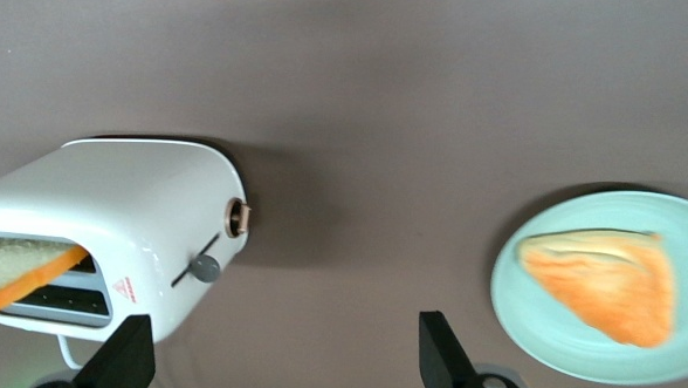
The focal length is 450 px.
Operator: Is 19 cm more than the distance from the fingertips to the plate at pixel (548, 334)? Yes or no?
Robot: No
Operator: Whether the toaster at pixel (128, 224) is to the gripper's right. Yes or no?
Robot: No
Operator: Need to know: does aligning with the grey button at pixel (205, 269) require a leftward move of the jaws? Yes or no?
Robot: Yes
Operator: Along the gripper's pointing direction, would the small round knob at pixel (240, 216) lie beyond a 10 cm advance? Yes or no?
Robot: Yes
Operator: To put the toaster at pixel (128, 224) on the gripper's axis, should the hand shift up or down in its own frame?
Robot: down
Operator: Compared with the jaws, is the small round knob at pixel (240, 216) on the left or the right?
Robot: left
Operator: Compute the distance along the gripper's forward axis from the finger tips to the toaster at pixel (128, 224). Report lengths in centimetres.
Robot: 17.3
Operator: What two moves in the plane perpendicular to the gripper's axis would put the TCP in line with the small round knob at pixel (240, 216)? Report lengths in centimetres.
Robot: 6.7 left, then 4.2 down
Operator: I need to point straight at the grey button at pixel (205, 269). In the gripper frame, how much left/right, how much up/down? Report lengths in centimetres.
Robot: 8.2 left, then 6.4 down
